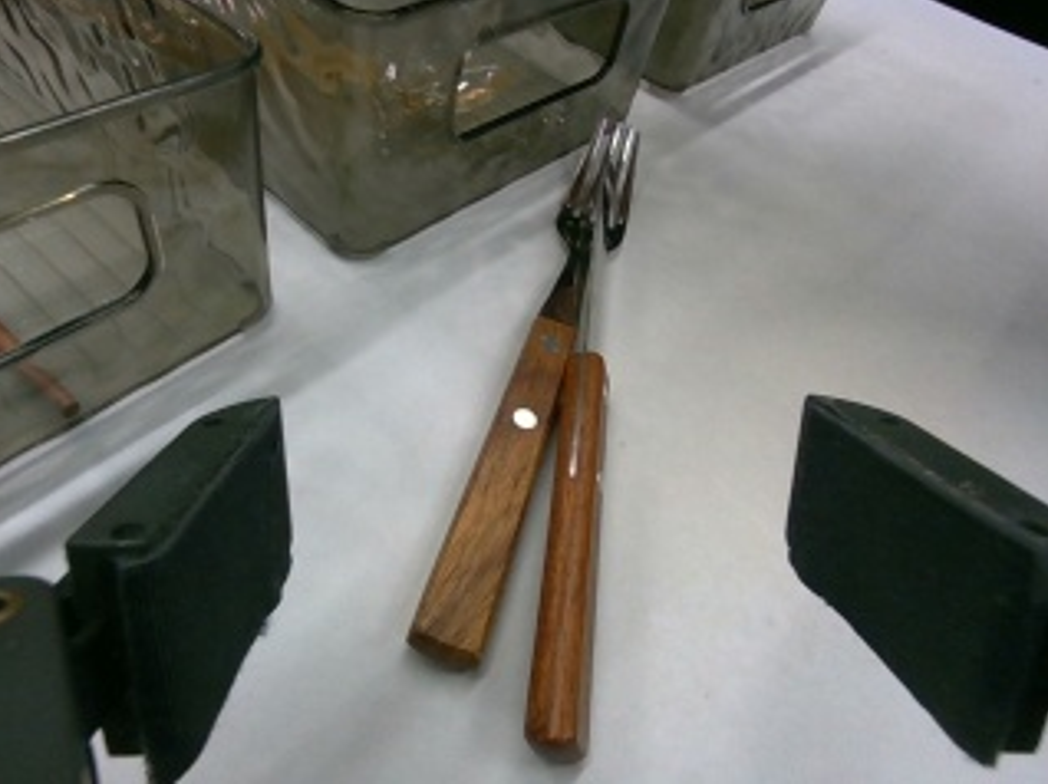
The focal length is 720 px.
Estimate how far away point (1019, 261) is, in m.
0.287
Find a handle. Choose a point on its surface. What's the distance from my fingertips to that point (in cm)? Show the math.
Where the fingertips would meet: at (545, 436), depth ~ 11.4 cm
Handle: at (446, 634), depth ~ 14.6 cm
Forward = object depth - fingertip depth = 14.6 - 11.4 = 3.2 cm
Right of the fingertips ~ -1.7 cm
Down from the fingertips ~ 4.2 cm
Straight-line distance = sqrt(forward**2 + right**2 + down**2) = sqrt(3.2**2 + (-1.7)**2 + 4.2**2) = 5.5 cm
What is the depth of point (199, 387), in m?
0.185
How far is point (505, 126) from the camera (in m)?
0.232
